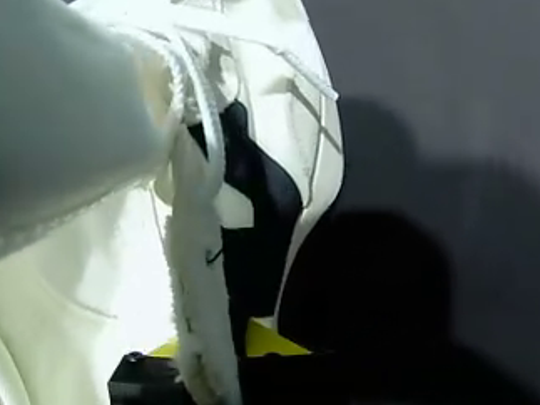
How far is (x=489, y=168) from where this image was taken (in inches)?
5.39

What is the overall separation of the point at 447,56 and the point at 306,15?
7.3 cm

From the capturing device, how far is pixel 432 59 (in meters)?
0.147

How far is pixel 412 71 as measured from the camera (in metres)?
0.149

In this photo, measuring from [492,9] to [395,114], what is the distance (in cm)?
9.2

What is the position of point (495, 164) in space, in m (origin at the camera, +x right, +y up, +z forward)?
(0.103, 0.016, 0.136)

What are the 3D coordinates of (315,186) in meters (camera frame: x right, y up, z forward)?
(0.019, 0.007, 0.148)

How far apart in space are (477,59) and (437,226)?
0.278ft

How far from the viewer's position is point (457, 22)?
14.6cm

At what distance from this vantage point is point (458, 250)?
13.6 centimetres

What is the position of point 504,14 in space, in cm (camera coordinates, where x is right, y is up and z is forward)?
(13.0, 9.8, 14.1)

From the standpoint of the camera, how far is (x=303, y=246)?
0.150 m

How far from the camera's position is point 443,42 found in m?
0.147

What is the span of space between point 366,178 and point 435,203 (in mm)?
32

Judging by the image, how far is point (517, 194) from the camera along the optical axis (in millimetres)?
132

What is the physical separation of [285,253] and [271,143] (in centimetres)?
4.6

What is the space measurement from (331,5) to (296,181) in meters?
0.095

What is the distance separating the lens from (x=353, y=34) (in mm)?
156
